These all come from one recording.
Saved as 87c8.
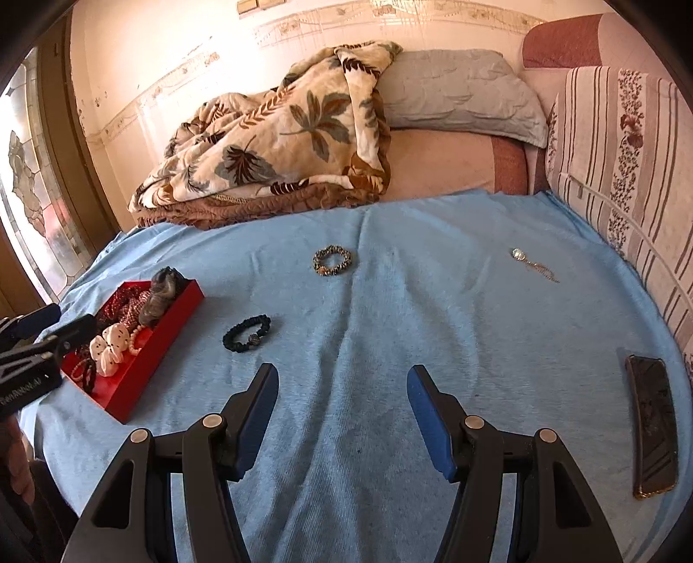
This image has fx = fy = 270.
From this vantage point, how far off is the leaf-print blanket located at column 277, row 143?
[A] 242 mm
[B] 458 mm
[B]
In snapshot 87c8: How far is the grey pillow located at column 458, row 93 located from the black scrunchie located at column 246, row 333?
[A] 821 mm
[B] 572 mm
[B]
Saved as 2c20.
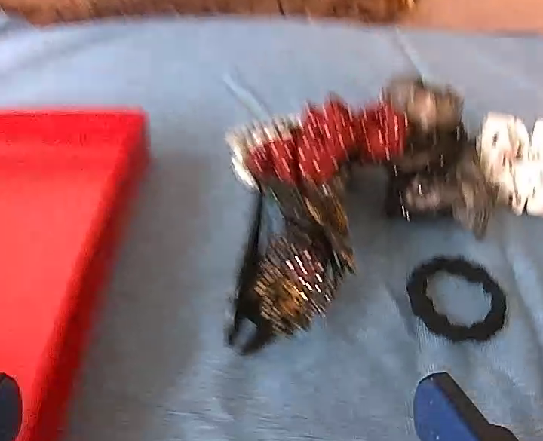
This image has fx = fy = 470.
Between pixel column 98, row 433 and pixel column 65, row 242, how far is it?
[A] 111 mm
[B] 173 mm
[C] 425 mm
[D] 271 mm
[A]
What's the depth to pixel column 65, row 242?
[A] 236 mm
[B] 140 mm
[A]
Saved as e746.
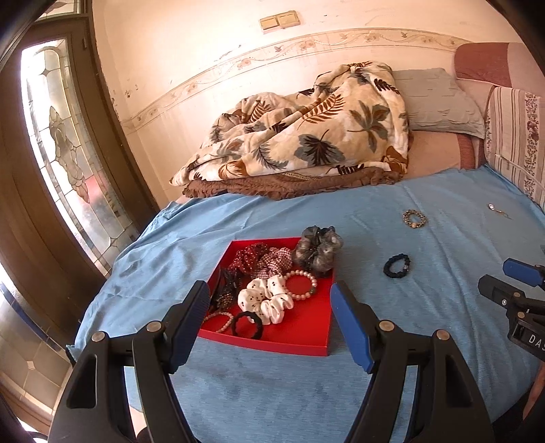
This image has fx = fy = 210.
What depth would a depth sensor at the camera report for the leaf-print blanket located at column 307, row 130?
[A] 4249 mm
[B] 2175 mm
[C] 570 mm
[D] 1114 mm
[C]
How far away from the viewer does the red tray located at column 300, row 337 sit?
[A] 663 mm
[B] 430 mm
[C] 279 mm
[C]
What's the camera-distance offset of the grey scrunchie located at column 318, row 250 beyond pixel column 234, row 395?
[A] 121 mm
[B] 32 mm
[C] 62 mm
[A]
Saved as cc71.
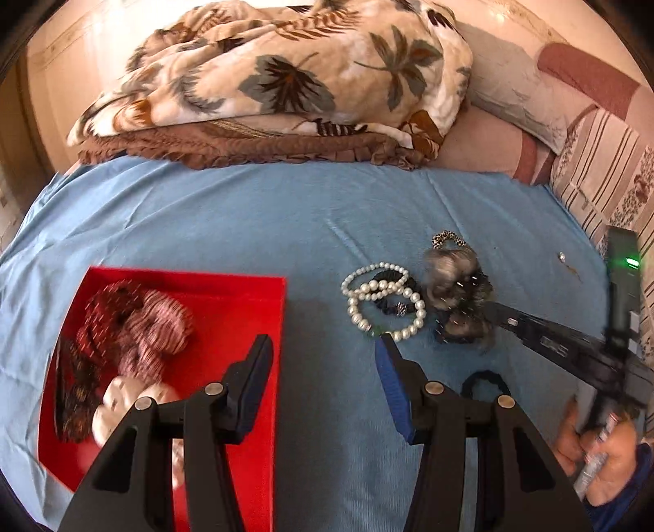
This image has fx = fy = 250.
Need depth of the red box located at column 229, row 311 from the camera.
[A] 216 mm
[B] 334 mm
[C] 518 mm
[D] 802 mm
[A]
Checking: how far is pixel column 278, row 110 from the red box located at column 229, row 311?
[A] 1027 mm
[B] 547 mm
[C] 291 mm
[C]
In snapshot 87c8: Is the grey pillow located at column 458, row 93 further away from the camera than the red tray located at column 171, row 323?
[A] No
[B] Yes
[B]
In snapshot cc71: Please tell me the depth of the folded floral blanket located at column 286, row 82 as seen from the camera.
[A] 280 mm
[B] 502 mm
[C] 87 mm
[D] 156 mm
[A]
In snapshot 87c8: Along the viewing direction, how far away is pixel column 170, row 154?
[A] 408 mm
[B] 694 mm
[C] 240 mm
[B]
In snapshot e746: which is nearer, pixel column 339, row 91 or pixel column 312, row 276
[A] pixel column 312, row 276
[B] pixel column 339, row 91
[A]
